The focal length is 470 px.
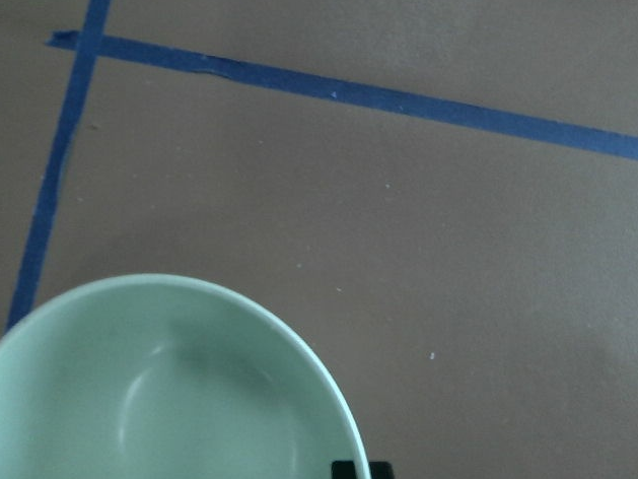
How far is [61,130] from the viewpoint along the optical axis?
0.686ft

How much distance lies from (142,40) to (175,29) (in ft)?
0.052

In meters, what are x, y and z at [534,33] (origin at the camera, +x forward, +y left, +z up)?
(0.208, -0.096, 0.092)

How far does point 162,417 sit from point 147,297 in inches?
2.08

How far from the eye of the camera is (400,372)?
197 mm

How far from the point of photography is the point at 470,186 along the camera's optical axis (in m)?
0.203

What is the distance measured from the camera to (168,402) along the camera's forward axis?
0.606 feet

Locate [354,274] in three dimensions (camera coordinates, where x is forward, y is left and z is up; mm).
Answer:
(201, -15, -15)

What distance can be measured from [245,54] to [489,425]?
0.628 feet

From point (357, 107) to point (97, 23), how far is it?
0.408 feet

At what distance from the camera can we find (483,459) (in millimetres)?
193

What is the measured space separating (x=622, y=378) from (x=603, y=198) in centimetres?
7.6

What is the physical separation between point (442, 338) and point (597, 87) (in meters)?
0.130

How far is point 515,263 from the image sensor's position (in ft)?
0.655

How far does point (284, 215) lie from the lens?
20.4cm

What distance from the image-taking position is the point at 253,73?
20.9 cm

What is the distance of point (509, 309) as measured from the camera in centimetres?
19.8

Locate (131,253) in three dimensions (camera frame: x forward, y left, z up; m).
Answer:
(0.204, 0.081, -0.006)
